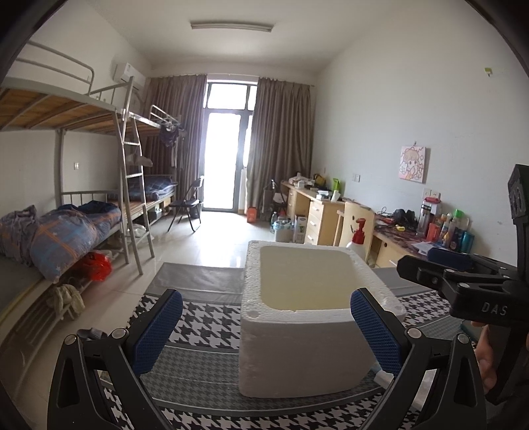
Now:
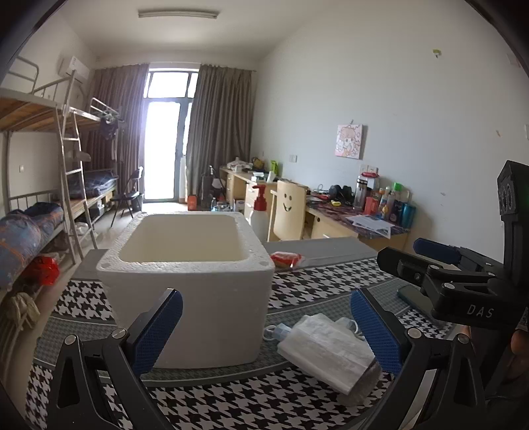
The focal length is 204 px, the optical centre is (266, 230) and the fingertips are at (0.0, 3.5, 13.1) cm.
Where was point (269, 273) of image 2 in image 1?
[400, 316]
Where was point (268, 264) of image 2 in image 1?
[401, 308]
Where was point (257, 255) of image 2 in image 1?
[390, 299]
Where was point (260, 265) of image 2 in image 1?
[396, 310]
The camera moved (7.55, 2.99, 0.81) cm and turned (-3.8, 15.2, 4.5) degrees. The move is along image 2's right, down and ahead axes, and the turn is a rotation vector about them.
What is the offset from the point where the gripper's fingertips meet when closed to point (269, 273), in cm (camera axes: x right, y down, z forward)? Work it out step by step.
Same point in image 1: (400, 316)
Lens distortion: too large to triangulate
Depth by eye ≈ 18.2 cm
Right of the camera = (x - centre x) × depth / focal length = (269 - 266) × 18.2 / 204 = 0.3 cm
Down from the camera = (y - centre y) × depth / focal length = (273 - 230) × 18.2 / 204 = 3.8 cm
From the fingertips = (right, down, depth) - fingertips = (0.3, 3.8, 18.2) - (0.0, 3.5, 13.1) = (0.3, 0.3, 5.1) cm
Would the fingertips close on that exact spot? no
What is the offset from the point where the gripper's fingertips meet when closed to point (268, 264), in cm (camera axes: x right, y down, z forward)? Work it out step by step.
Same point in image 1: (401, 308)
Lens distortion: too large to triangulate
Depth by eye ≈ 18.8 cm
Right of the camera = (x - centre x) × depth / focal length = (268 - 266) × 18.8 / 204 = 0.2 cm
Down from the camera = (y - centre y) × depth / focal length = (264 - 230) × 18.8 / 204 = 3.1 cm
From the fingertips = (right, down, depth) - fingertips = (0.2, 3.1, 18.8) - (0.0, 3.5, 13.1) = (0.2, -0.4, 5.7) cm
Would the fingertips close on that exact spot? no
